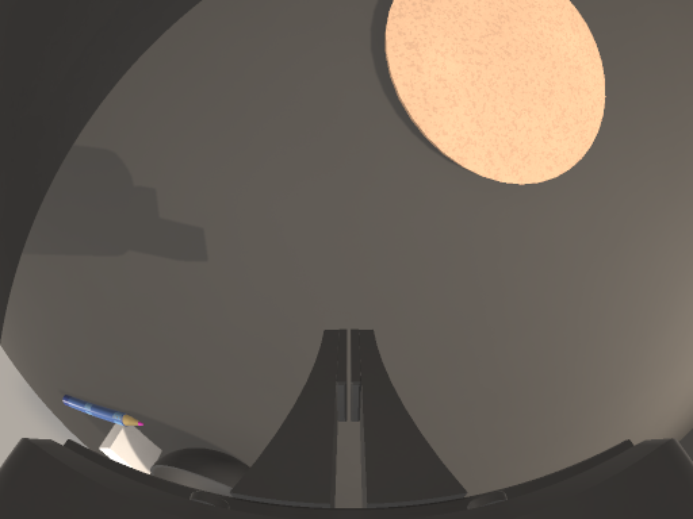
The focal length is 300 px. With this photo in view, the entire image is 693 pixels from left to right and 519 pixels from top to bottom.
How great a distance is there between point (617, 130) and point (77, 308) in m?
0.339

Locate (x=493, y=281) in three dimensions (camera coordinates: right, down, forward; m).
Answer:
(0.067, 0.010, 0.124)

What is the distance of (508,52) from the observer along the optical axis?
0.270 ft

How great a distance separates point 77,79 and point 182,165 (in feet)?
5.505

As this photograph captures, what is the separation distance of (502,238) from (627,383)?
0.212 m

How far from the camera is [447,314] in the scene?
0.429 feet

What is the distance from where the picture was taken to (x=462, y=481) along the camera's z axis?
201 mm

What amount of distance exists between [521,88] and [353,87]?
0.217ft

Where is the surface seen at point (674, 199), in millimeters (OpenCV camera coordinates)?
(203, -37, 98)

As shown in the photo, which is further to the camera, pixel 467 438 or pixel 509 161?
pixel 467 438

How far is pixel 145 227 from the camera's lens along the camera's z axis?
12.0 cm

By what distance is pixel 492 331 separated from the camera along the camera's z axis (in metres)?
0.134

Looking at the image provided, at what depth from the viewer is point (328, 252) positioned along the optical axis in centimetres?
12.2

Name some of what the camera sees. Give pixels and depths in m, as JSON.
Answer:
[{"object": "coaster", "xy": [498, 83], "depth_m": 0.088}, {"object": "marker", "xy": [100, 411], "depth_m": 0.181}, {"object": "block", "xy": [130, 448], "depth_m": 0.178}, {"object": "bowl", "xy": [203, 466], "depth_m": 0.153}]

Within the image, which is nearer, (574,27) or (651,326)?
(574,27)

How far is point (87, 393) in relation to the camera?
188mm

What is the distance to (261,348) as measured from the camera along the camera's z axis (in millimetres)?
143

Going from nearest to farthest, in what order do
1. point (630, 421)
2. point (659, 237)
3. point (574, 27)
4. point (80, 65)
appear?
point (574, 27) → point (659, 237) → point (630, 421) → point (80, 65)
